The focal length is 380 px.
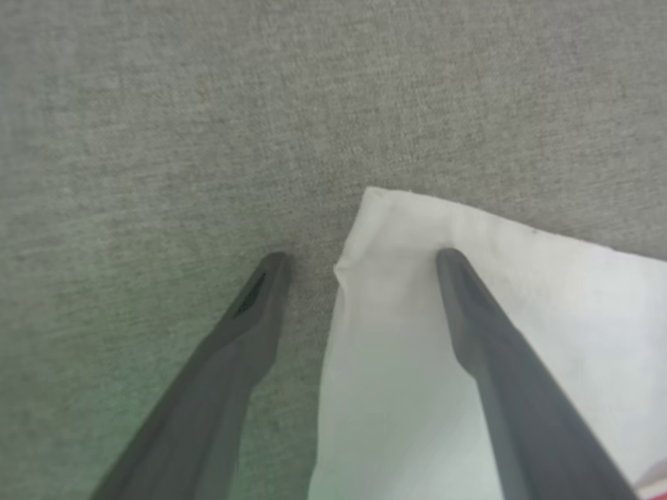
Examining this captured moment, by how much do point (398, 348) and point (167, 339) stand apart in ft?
0.195

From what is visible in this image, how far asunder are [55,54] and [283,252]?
0.071m

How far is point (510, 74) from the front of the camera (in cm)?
9.9

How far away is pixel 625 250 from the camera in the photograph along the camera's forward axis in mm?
105

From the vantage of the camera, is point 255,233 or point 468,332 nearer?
point 468,332

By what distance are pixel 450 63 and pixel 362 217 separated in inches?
1.92

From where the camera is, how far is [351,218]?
0.328ft

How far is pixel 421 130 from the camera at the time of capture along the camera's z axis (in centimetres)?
9.9

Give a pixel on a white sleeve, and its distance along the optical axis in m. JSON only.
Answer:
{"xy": [584, 339], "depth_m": 0.110}

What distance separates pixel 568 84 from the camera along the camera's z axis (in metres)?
0.100

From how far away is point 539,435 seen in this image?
57 mm

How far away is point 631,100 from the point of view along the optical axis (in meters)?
0.102

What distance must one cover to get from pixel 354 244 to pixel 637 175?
90 millimetres

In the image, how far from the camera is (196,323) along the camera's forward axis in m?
0.100

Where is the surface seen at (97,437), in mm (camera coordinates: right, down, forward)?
(-58, 46, 101)

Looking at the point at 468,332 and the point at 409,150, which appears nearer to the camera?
the point at 468,332

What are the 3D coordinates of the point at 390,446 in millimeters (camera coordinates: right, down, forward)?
(16, 55, 106)
